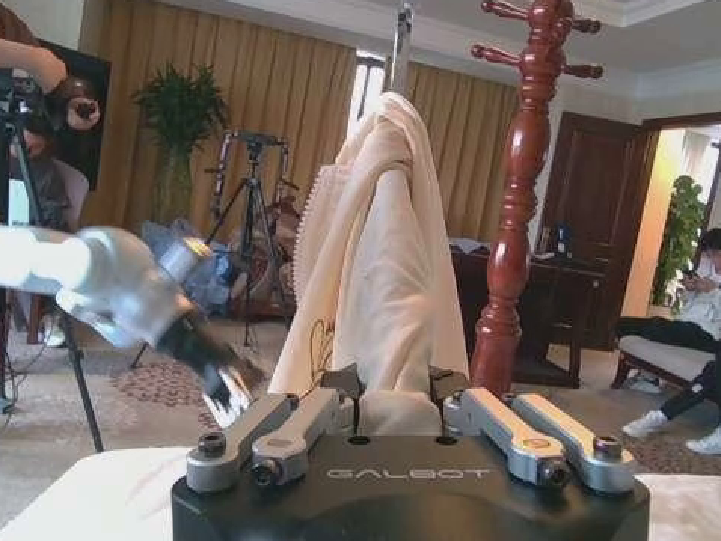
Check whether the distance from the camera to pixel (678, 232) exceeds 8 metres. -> No.
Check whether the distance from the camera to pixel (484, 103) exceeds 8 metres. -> No.
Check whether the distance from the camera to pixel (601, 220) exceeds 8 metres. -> No.
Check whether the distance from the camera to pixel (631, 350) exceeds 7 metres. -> No.
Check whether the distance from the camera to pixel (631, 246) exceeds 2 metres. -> Yes.
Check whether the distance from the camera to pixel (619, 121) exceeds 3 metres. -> Yes.
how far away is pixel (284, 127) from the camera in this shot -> ~5.08 metres.
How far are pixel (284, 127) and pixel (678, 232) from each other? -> ~3.86 metres.
